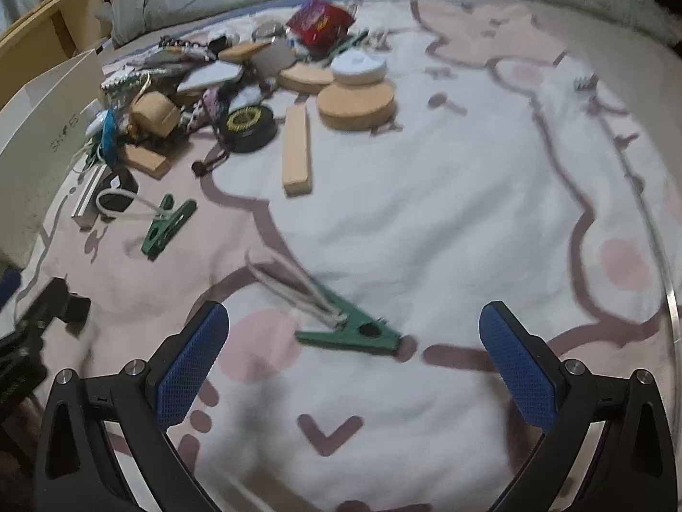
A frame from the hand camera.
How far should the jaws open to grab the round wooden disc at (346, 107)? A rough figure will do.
Around 0.06 m.
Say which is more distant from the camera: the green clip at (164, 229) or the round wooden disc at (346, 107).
The round wooden disc.
